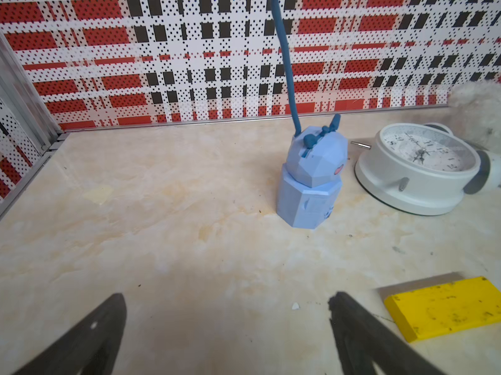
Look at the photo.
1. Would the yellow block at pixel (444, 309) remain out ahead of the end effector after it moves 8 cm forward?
Nope
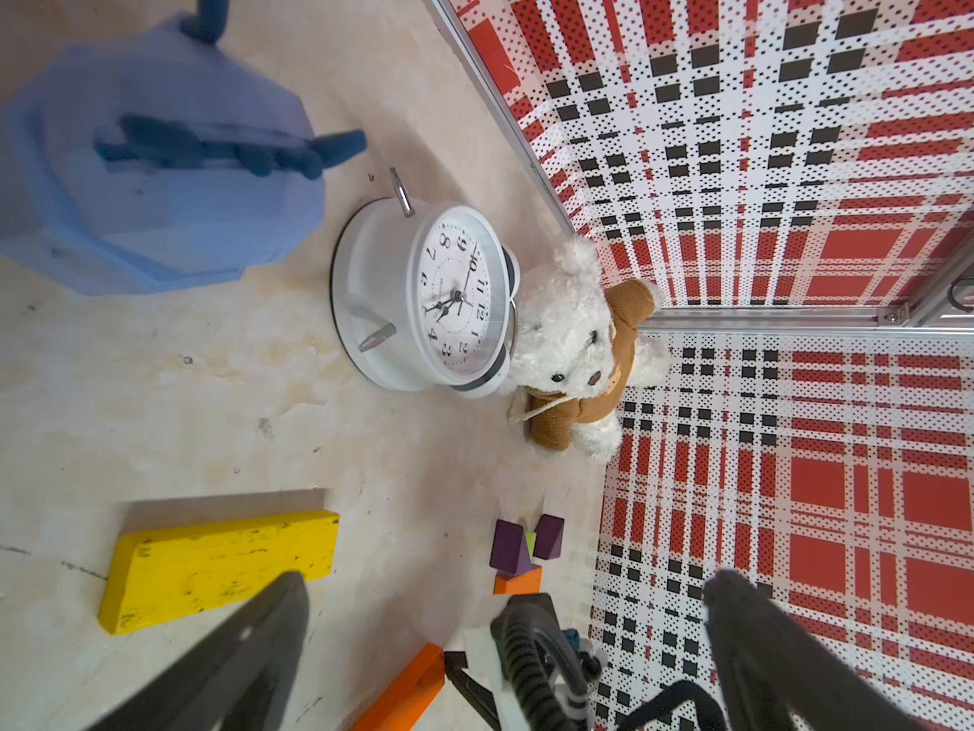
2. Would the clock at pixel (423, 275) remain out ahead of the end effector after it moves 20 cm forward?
Nope
